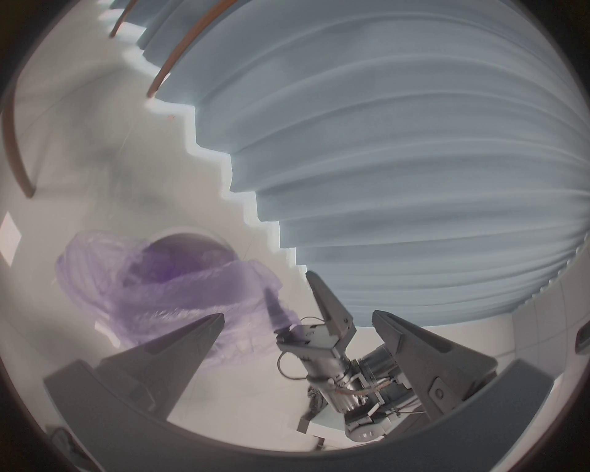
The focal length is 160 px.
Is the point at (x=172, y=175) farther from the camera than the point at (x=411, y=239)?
nope
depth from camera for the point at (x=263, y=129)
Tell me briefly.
I'd estimate 16.2 inches.
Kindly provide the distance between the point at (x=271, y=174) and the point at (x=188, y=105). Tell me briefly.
Approximately 15.2 inches.
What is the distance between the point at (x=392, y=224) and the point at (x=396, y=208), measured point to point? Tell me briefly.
About 2.5 inches apart.
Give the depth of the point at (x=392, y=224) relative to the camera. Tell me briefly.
Depth: 22.1 inches.
